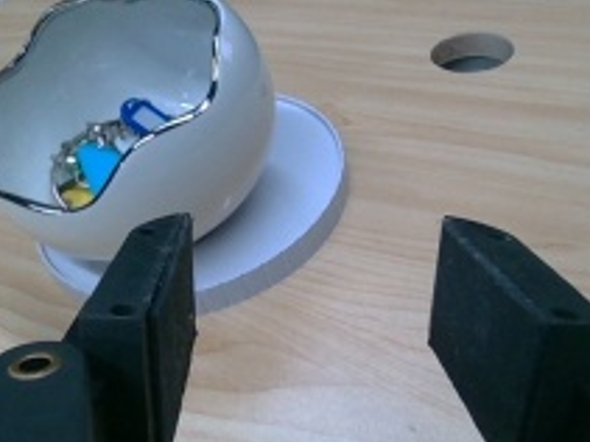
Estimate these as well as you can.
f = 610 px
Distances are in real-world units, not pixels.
The segment joining pixel (555,297) and pixel (418,60) has a length of 0.340 meters.
Pixel (107,200) lies at roughly 0.222 meters from the camera.
Pixel (418,60) sits 0.396 meters from the camera.
